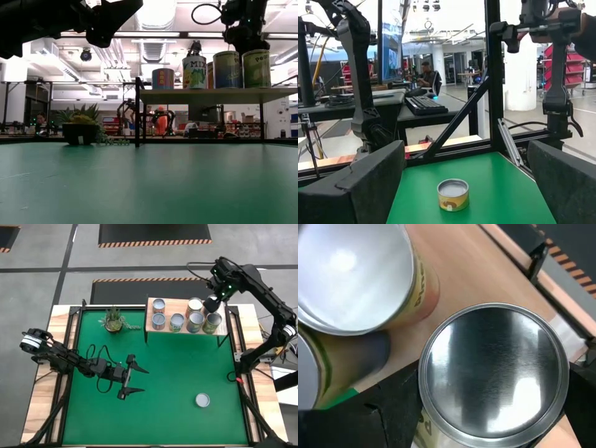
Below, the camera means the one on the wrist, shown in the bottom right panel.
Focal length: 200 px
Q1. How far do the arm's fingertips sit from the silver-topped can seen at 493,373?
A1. 1.4 cm.

